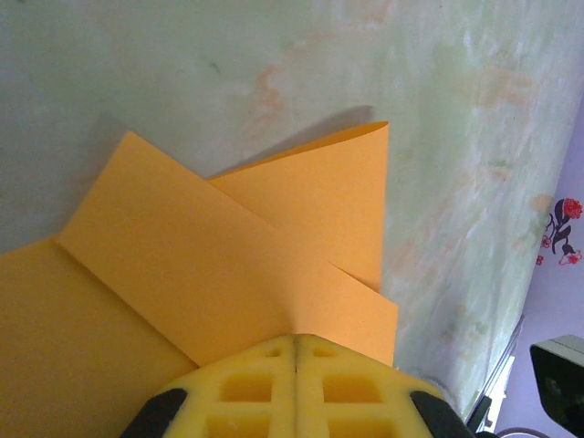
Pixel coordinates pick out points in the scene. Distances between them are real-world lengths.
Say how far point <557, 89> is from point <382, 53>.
30.5 centimetres
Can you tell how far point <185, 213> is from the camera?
6.2 centimetres
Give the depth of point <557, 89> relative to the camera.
30.9 centimetres
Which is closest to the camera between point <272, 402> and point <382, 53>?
Point <272, 402>
